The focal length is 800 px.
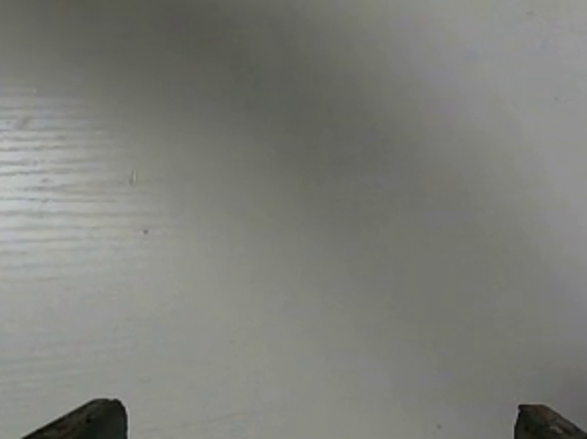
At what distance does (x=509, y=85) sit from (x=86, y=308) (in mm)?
271

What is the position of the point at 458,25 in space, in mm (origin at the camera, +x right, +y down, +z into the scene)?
(92, -106, 452)

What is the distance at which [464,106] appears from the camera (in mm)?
446

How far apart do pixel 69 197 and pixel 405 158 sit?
17.4 centimetres

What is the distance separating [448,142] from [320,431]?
0.564 feet

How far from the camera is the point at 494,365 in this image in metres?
0.431

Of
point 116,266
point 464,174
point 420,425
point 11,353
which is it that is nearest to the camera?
point 11,353

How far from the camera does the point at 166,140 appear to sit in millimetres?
363

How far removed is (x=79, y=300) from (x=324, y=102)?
15.5 centimetres

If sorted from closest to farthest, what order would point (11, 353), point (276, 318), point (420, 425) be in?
1. point (11, 353)
2. point (276, 318)
3. point (420, 425)

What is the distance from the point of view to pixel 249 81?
38.6 cm

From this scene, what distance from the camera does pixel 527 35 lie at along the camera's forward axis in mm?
476

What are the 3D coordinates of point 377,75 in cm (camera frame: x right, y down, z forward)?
(4.4, -7.3, 42.1)

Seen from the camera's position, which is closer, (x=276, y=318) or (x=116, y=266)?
(x=116, y=266)

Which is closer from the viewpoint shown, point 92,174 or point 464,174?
point 92,174

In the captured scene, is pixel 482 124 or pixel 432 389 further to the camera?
pixel 482 124

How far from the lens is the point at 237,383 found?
360mm

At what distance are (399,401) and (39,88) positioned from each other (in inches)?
8.75

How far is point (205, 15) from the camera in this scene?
0.381 m

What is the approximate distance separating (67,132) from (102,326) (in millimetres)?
82

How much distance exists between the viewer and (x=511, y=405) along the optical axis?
43.2cm

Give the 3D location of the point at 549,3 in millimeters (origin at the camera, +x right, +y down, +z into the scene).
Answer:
(154, -129, 488)

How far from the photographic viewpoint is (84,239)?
1.111ft
